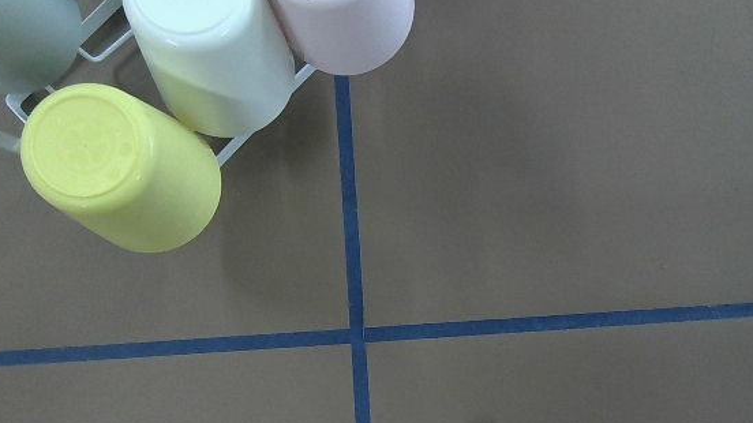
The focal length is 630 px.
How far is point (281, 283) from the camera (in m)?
0.421
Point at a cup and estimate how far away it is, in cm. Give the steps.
Location: (108, 158)
Edge pixels: (31, 112), (209, 222)
Apparent size = √((209 − 31)² + (222 − 112)²) = 209 px
Physical size ≈ 9.7 cm
Depth = focal length × physical size ÷ apparent size = 630 × 9.7 ÷ 209 = 29.2 cm
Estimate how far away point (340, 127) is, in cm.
42.5
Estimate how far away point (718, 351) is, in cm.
41.9
